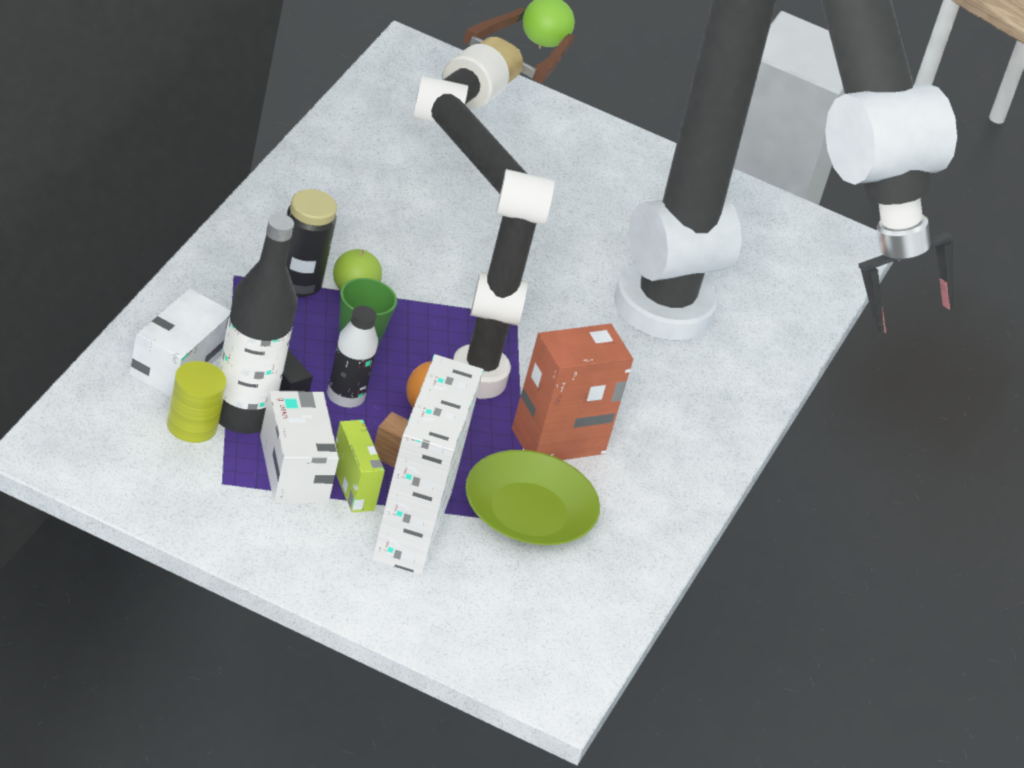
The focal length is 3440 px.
How far away from the viewer does the plate @ (533, 497) sit? [m]
=> 4.17 meters
Now find how far the box @ (299, 447) is from the bottle @ (258, 332). [m]
=> 0.14 meters
From the camera, how far is the box @ (299, 447)? [m]
=> 4.05 meters
Determine whether the bottle @ (258, 332) is positioned at a distance of less than 5 meters from the camera.
=> yes
